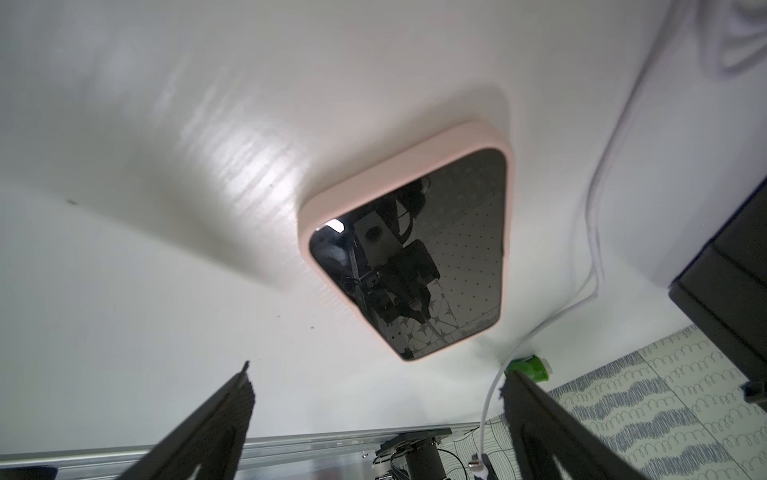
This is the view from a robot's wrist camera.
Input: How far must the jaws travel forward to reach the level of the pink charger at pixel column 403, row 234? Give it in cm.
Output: 2.5
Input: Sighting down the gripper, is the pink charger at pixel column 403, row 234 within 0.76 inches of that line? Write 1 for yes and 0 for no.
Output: 0
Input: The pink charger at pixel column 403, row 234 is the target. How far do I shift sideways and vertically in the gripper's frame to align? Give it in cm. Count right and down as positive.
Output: (0.9, -4.4)
